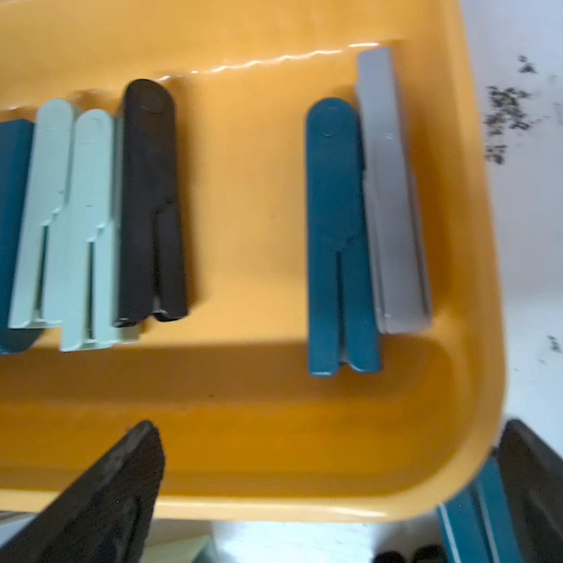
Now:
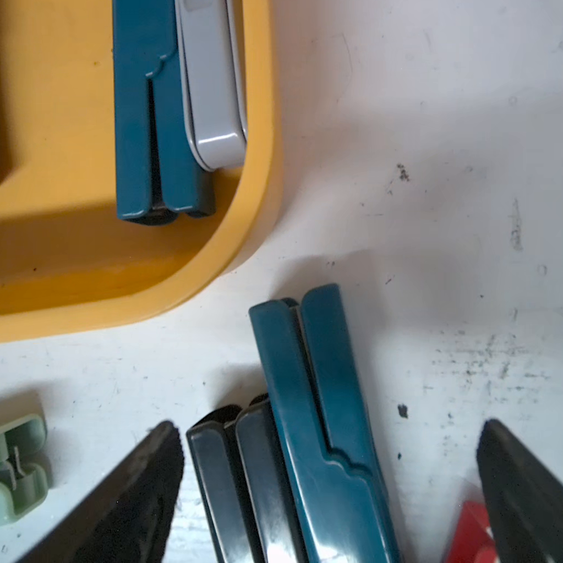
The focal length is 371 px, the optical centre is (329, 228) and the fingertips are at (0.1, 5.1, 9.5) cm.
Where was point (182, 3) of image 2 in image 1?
[375, 195]
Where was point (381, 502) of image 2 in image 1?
out of view
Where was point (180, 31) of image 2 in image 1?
[370, 217]
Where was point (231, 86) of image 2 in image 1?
[418, 271]
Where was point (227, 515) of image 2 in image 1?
out of view
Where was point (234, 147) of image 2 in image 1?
[419, 324]
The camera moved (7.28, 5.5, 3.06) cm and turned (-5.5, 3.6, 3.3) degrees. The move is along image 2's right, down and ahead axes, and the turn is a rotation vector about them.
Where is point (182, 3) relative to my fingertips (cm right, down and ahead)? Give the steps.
Same point in image 1: (375, 195)
Lens distortion: small
With the camera's turn undone = (375, 195) rotated by (5.5, -3.6, -3.3) degrees = (349, 157)
Parallax in x = 349 − 182 = 167 px
Pixels from centre = 349 − 329 = 20 px
Depth = (focal length × move right − pixels from centre × move ahead) ÷ parallax = (371 × 7.28 − 20 × 3.06) ÷ 167 = (2700.88 − 61.2) ÷ 167 = 2639.68 ÷ 167 = 15.8 cm
Right of the camera ≈ -6.3 cm
Down from the camera ≈ -9.0 cm
Offset = (right, down, depth) − fingertips = (-6.3, -9.0, 15.8) − (0.1, 5.1, 9.5) = (-6.4, -14.1, 6.3) cm
Between the fingers? no
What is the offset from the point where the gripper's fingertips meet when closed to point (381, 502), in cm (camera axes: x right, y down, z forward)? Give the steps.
Same point in image 1: out of view, so can't triangulate
Depth ≈ 13.6 cm
Right of the camera ≈ 1.9 cm
Down from the camera ≈ 9.4 cm
Offset = (right, down, depth) − fingertips = (1.9, 9.4, 13.6) − (0.1, 5.1, 9.5) = (1.8, 4.3, 4.1) cm
Between the fingers? no
